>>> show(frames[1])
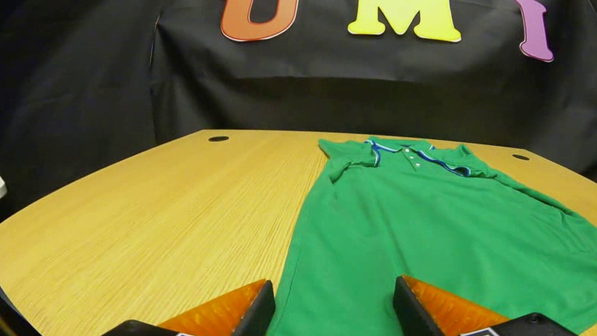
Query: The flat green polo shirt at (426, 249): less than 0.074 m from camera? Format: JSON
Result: {"estimate": false}
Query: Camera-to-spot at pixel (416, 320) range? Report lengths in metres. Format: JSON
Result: {"estimate_m": 0.081}
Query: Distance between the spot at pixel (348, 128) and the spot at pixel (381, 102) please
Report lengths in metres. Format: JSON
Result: {"estimate_m": 0.134}
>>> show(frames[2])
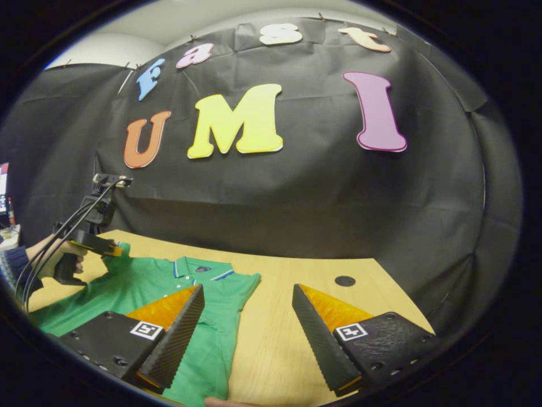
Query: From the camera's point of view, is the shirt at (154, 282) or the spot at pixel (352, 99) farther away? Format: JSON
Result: {"estimate": "spot at pixel (352, 99)"}
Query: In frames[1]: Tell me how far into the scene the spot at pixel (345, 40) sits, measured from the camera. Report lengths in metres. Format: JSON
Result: {"estimate_m": 0.574}
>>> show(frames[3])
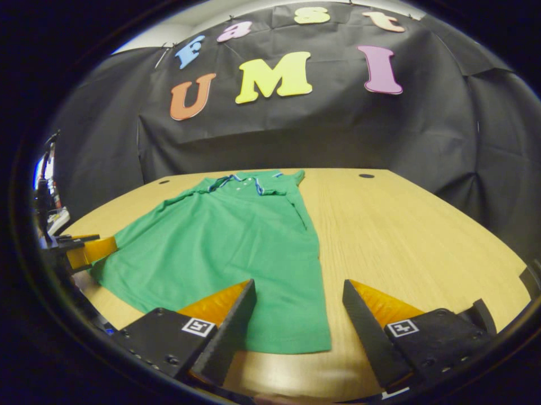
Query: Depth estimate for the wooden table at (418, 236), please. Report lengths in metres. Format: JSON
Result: {"estimate_m": 0.208}
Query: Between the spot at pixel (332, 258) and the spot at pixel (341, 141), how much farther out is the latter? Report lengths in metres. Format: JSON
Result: {"estimate_m": 0.439}
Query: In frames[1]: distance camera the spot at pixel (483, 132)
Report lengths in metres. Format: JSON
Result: {"estimate_m": 0.540}
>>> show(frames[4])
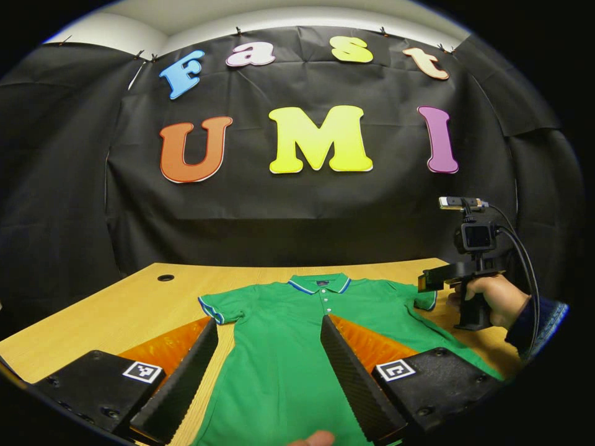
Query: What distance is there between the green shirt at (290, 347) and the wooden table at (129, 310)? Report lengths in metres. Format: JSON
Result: {"estimate_m": 0.364}
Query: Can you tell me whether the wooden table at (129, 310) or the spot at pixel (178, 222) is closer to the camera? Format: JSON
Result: {"estimate": "wooden table at (129, 310)"}
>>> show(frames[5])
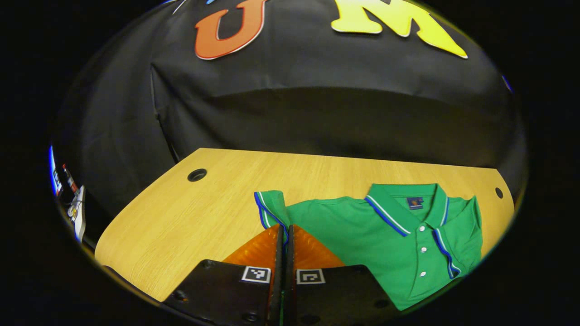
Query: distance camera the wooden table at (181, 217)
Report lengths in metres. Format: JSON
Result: {"estimate_m": 0.197}
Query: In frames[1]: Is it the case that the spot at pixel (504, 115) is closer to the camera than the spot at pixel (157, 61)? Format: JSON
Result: {"estimate": true}
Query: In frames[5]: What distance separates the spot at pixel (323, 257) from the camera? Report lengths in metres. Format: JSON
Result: {"estimate_m": 0.076}
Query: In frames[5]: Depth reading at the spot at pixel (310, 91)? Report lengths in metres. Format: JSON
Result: {"estimate_m": 0.260}
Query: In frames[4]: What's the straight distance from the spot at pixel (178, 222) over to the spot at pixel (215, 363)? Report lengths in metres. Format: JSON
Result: {"estimate_m": 0.577}
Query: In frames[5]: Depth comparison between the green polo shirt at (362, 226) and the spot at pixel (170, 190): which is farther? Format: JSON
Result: {"estimate": "spot at pixel (170, 190)"}
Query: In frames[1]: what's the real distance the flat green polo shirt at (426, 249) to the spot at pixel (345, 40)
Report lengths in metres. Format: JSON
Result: {"estimate_m": 0.651}
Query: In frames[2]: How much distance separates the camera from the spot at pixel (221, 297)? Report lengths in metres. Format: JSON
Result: {"estimate_m": 0.310}
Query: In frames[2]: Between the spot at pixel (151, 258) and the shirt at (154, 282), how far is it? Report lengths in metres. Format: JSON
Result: {"estimate_m": 0.154}
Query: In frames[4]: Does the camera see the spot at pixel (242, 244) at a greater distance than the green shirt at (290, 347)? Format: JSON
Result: {"estimate": true}
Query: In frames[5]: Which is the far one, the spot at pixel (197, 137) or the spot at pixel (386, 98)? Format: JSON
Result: {"estimate": "spot at pixel (197, 137)"}
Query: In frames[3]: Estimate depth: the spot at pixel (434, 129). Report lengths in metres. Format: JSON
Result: {"estimate_m": 0.444}
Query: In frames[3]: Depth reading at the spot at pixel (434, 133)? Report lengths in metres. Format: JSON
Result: {"estimate_m": 0.449}
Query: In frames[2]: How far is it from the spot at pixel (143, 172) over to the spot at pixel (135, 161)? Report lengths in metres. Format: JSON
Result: {"estimate_m": 0.100}
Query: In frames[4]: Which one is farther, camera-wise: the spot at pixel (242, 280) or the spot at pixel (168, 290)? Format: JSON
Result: {"estimate": "spot at pixel (242, 280)"}
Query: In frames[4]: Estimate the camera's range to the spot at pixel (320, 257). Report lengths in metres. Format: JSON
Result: {"estimate_m": 0.657}
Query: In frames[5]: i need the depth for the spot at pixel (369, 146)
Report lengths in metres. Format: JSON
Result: {"estimate_m": 0.291}
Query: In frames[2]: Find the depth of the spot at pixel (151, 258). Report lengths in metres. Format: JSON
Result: {"estimate_m": 0.435}
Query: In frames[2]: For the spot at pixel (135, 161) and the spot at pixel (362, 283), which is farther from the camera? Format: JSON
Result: {"estimate": "spot at pixel (135, 161)"}
